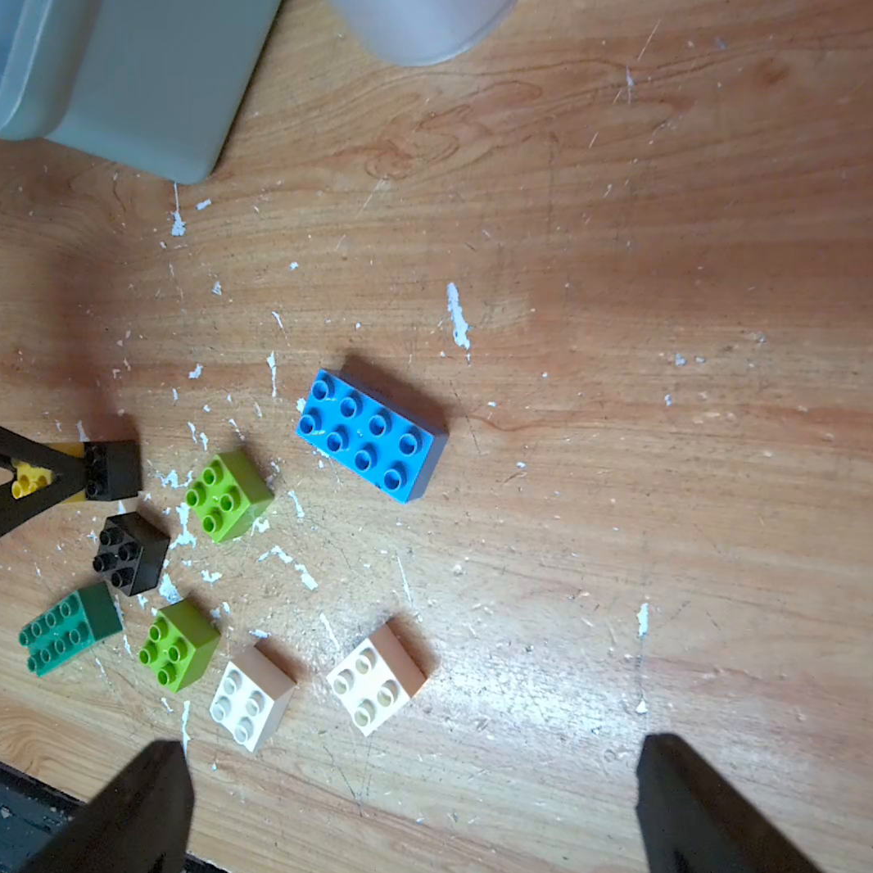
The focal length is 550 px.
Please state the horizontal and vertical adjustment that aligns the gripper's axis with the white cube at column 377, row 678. left 1.8 cm / down 10.9 cm
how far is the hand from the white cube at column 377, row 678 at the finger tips 16.2 cm
